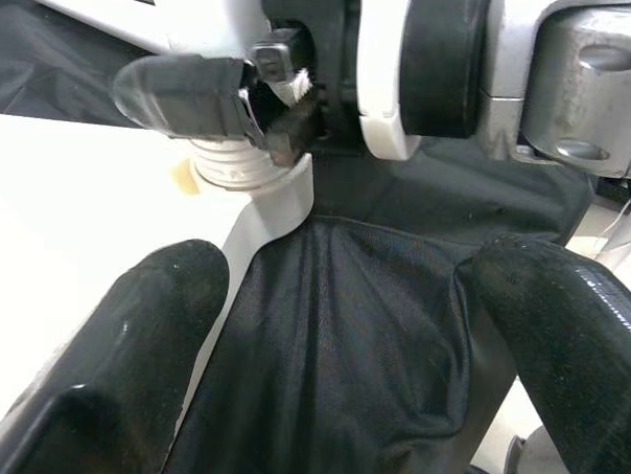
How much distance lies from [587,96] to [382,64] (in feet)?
0.149

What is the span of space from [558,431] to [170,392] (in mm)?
65

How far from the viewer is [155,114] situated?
0.141 metres

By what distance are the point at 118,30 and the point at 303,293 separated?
0.918 ft

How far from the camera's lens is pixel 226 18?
0.125 m

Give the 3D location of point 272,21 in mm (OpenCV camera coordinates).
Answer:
(-12, -60, 116)

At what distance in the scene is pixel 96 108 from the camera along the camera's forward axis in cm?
26.6

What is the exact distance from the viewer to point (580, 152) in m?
0.100

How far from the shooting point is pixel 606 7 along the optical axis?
3.23 inches

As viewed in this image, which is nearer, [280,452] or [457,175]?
[280,452]

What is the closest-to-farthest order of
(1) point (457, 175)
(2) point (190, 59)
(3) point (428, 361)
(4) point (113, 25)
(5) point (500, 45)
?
(5) point (500, 45), (2) point (190, 59), (3) point (428, 361), (1) point (457, 175), (4) point (113, 25)

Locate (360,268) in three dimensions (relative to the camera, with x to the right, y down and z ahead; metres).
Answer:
(0.019, 0.013, 0.175)

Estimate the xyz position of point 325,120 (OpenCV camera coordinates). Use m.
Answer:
(0.003, -0.033, 0.121)

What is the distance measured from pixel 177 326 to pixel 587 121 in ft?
0.316

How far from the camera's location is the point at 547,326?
0.072 m

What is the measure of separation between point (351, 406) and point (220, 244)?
74mm

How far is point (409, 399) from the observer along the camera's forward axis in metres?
0.146

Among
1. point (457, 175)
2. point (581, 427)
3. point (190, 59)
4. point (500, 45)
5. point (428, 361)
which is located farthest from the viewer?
point (457, 175)

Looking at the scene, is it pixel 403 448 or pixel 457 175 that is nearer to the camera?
pixel 403 448

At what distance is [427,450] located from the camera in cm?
14.3

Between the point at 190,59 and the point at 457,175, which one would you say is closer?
the point at 190,59

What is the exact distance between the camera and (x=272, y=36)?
0.111m
